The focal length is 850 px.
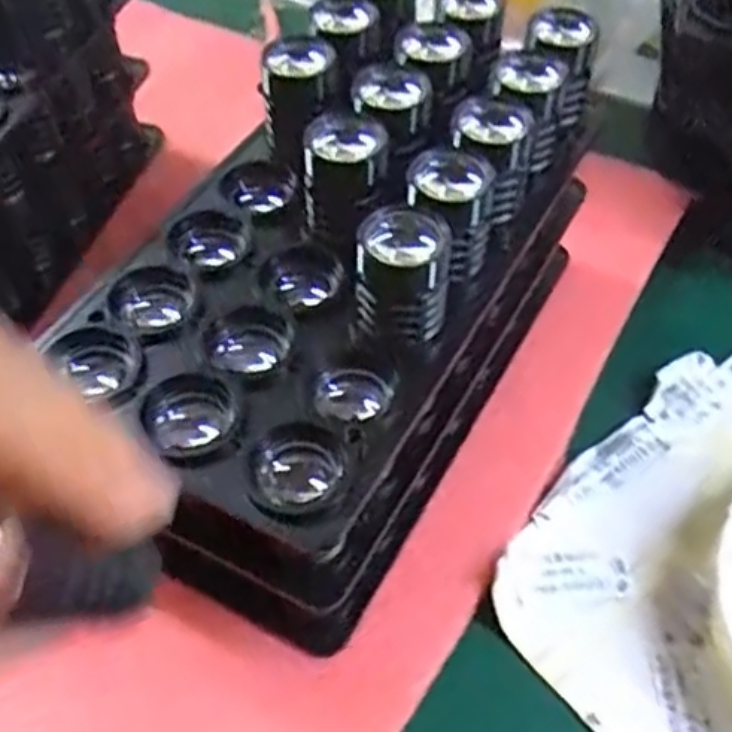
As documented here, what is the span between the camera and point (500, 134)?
23.4 cm

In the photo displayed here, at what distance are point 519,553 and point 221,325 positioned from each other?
121 mm

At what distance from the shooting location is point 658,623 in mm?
263

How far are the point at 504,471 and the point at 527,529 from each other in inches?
0.83

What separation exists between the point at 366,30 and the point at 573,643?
203mm

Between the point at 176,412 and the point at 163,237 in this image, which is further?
the point at 163,237

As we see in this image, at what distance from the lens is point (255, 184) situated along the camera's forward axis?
0.273m

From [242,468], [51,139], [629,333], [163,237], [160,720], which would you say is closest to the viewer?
[242,468]

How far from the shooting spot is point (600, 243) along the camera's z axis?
14.98 inches

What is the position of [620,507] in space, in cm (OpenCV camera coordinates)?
(8.7, 4.9, 28.9)

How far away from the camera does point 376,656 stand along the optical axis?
0.248 metres

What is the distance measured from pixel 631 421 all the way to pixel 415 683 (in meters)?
0.127

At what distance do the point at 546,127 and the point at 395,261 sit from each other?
0.087 m

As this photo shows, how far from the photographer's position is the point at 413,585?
259 mm

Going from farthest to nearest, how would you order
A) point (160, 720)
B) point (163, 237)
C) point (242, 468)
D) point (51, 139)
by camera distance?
point (51, 139), point (163, 237), point (160, 720), point (242, 468)

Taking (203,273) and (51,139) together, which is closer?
(203,273)

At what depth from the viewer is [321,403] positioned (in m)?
0.218

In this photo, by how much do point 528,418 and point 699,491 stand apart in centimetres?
6.3

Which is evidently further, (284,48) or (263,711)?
(284,48)

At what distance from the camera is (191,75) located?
1.495 feet

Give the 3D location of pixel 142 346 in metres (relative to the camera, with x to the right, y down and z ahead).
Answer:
(-0.060, -0.005, 0.227)

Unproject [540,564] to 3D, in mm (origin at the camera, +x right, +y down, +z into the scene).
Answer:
(57, 64, 273)

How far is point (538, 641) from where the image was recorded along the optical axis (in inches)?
10.06
